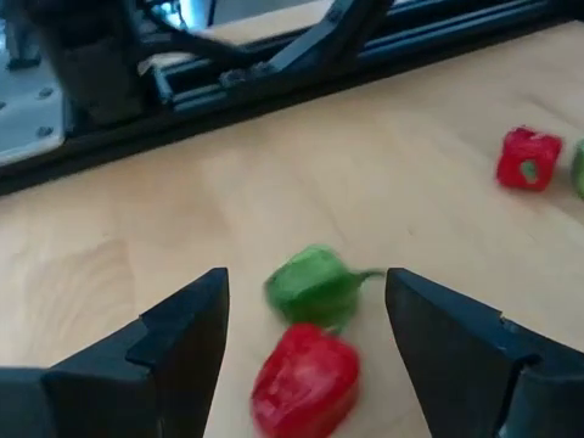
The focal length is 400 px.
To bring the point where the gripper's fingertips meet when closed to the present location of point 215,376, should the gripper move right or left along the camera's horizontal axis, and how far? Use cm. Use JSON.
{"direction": "left", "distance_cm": 2.3}

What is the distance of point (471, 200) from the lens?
0.177 m

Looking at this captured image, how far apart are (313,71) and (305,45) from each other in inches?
0.63

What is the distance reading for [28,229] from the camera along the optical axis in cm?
18.6

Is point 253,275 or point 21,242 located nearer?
point 253,275

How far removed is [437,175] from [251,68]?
0.140 m

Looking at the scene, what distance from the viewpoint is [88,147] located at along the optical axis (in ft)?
0.709

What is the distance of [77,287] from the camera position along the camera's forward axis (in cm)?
15.8

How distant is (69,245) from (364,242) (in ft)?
0.434

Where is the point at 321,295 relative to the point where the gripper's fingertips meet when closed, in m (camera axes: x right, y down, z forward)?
(0.005, 0.006, 0.029)

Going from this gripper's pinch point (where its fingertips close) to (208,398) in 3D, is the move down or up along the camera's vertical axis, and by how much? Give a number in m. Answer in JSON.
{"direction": "down", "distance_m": 0.018}

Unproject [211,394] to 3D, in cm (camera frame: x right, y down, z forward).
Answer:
(-1.8, 3.9, 8.6)

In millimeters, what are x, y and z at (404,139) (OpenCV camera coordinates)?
(60, -42, 213)

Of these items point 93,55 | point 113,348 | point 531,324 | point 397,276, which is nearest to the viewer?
point 113,348

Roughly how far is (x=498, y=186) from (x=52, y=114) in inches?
9.37

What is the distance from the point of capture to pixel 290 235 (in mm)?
170

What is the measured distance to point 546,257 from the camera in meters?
0.153

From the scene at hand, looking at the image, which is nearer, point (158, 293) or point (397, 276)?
point (397, 276)

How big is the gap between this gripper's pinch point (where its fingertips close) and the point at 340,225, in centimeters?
6.6

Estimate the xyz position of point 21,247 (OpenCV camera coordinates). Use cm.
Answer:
(-12.6, 1.3, 17.7)

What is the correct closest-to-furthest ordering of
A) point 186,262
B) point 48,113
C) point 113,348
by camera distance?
1. point 113,348
2. point 186,262
3. point 48,113

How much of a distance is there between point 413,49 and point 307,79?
83 millimetres

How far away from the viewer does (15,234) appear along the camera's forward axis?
0.184 meters

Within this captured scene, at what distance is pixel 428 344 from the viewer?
8.6cm

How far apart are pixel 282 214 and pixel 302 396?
0.305 ft

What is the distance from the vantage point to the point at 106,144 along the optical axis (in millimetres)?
221

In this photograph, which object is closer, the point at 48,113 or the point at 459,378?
the point at 459,378
